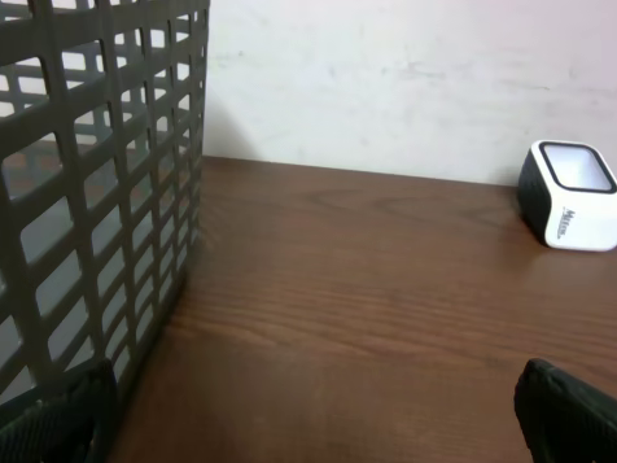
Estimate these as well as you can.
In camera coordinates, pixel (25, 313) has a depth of 5.4 inches.
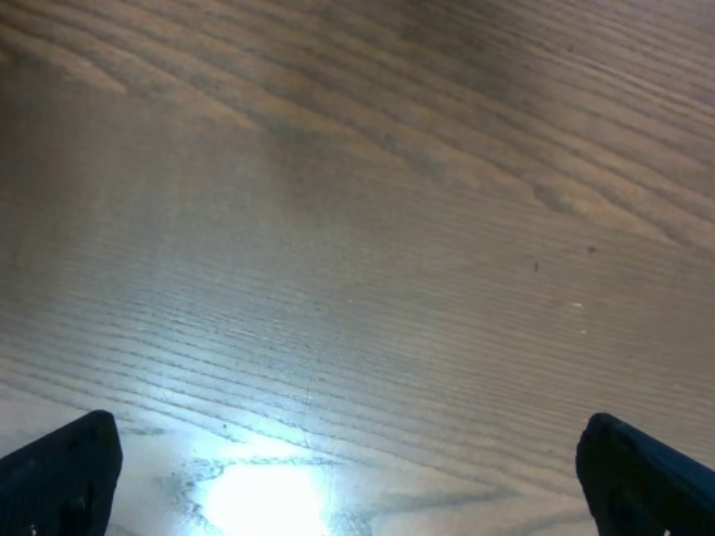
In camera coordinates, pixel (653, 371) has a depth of 12.6 inches.
